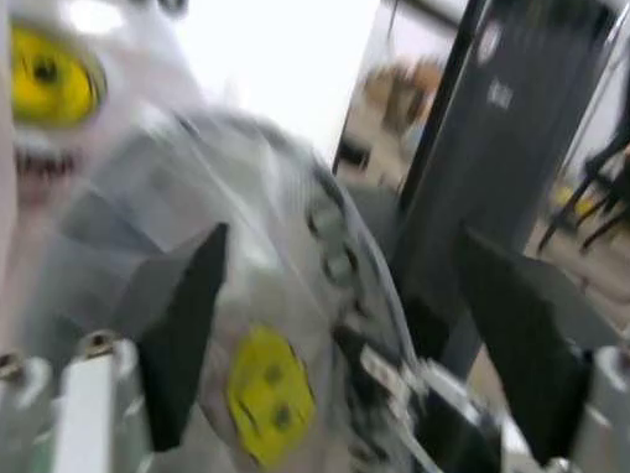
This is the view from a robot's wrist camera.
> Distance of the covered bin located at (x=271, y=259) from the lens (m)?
0.281 metres, roughly.
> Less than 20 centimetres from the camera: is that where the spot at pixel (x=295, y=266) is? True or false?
False.
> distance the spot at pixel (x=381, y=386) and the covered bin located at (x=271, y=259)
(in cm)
Roughly 10.1 centimetres.
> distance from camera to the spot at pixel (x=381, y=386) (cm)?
It's 27.8 centimetres away.
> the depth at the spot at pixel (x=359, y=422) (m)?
It's roughly 0.287 metres from the lens.
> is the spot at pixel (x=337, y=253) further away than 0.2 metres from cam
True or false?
True.
